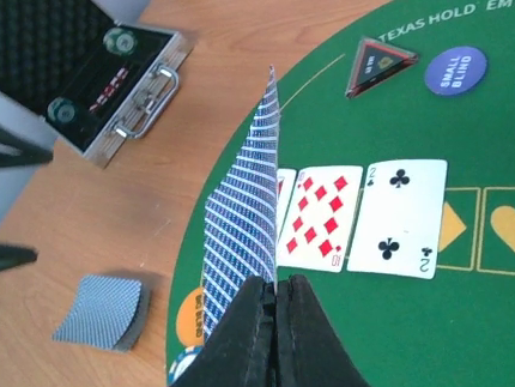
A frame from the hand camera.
**Question:** Would you be wrong to say the dark red-edged triangle is in neither the centre nor the left of the picture?
**Answer:** no

**Question:** Gust hitting the dark red-edged triangle on its outward-facing side: would it move right or left in the photo?
**Answer:** left

**Question:** If a crop mistakenly cut the purple chip seen at <455, 68> out of the photo, which half was removed, left or right?
**Answer:** right

